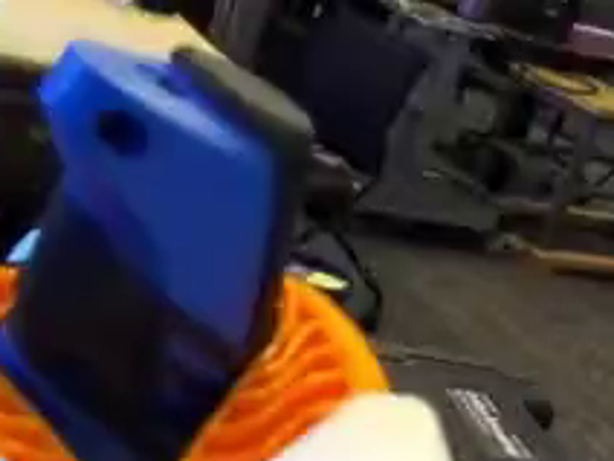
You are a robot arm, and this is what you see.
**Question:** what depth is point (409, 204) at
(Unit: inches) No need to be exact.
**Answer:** About 155 inches.

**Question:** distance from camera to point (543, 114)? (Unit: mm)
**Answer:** Point (543, 114) sits about 4333 millimeters away.

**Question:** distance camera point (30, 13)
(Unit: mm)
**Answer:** 2013 millimeters.

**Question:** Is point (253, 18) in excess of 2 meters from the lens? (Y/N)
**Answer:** Y

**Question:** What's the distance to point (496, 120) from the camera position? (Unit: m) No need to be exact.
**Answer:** Its depth is about 4.35 meters.

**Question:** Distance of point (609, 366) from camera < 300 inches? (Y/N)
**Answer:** Y

